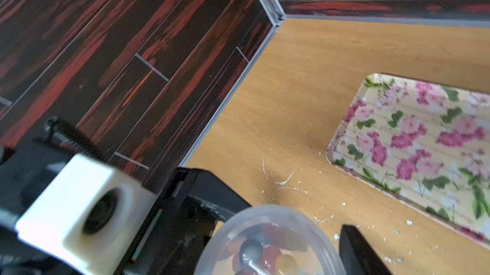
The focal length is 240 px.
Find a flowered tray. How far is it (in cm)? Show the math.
Location: (459, 151)
Edges: (426, 215), (463, 89)
Size in pixels = sqrt((463 - 426)^2 + (215 - 89)^2) = 131 px
Actual size ≈ 21.4 cm
Distance from the camera = focal length * actual size / size in pixels = 240 * 21.4 / 131 = 39.2 cm
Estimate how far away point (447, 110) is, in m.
0.42
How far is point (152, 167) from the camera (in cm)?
73.3
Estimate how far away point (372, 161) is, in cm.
44.4
